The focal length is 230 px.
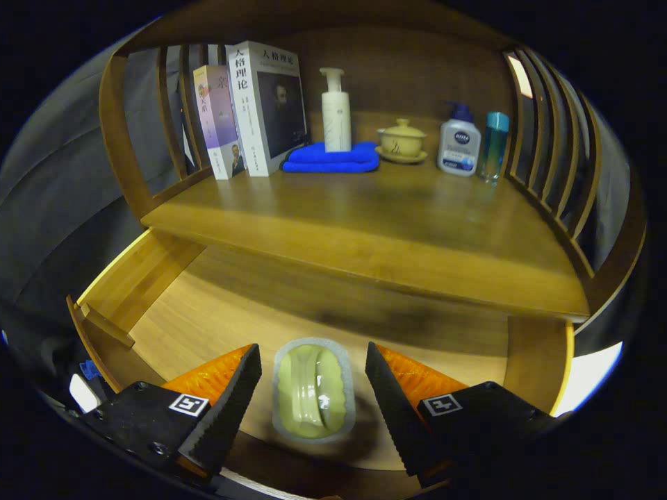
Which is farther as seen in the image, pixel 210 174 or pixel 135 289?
pixel 210 174

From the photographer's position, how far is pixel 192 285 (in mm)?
280

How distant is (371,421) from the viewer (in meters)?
0.15

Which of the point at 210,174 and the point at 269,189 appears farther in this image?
the point at 210,174

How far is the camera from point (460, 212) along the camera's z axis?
0.21m

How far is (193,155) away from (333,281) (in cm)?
33.2

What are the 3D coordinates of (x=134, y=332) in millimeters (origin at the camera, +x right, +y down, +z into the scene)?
(-277, 129, 206)

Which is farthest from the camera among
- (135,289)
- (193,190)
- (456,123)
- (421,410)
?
(193,190)

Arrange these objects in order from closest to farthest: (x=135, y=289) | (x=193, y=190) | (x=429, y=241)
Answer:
(x=429, y=241), (x=135, y=289), (x=193, y=190)

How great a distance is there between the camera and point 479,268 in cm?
14.5

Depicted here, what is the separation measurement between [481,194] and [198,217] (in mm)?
354

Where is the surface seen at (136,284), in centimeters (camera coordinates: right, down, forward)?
(-26.7, 5.0, 22.1)

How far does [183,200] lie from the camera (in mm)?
274

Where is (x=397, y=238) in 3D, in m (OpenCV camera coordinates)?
(0.051, -0.011, 0.177)

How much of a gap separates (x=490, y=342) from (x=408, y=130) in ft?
1.12

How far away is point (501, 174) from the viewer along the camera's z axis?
0.31m

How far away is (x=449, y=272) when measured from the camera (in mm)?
145

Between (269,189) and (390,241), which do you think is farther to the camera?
(269,189)

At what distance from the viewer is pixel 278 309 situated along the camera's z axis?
249 millimetres

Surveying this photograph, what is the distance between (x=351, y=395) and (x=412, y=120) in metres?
0.46

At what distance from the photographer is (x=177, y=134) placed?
0.820 feet

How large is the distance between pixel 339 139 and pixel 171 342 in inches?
15.64

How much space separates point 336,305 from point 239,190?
207 mm
